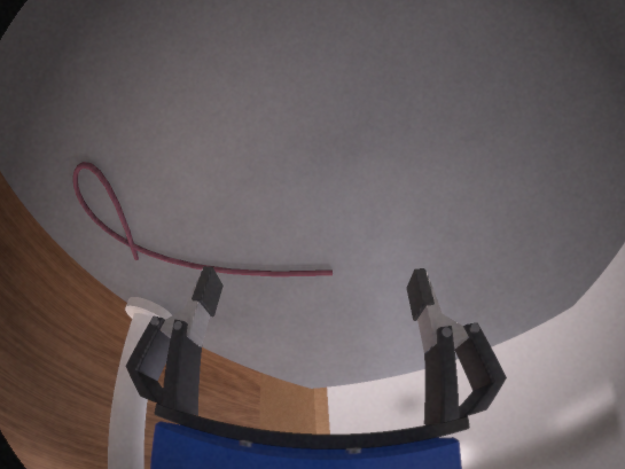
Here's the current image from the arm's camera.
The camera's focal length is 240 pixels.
Calculate the distance from point 354,31 to point 380,350. Use inches.
Answer:
21.1 inches.
please estimate depth for point 490,49
Use inches.
Answer:
3.6 inches.
how far point 490,49 from point 84,320
Use inches.
Answer:
32.0 inches.
From where the camera stands, is point 354,31 or point 84,320 closer?
Answer:
Point 354,31.
Depth estimate for point 380,350, please. Use inches.
Answer:
18.5 inches.
Please estimate how far point 379,270 lies from point 203,31. Use inches.
Answer:
10.3 inches.
What's the z-distance of point 477,87 from the camera (inches)?
Answer:
4.4 inches.
